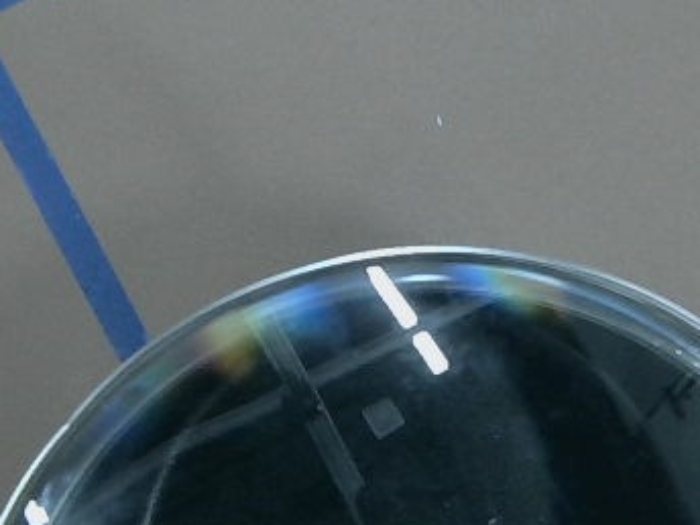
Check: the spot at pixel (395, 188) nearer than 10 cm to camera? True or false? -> False
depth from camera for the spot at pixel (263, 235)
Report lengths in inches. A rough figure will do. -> Looks like 10 in.
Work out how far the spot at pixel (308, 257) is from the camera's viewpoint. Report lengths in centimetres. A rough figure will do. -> Roughly 26 cm.
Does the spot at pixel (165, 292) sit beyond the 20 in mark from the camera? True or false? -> False
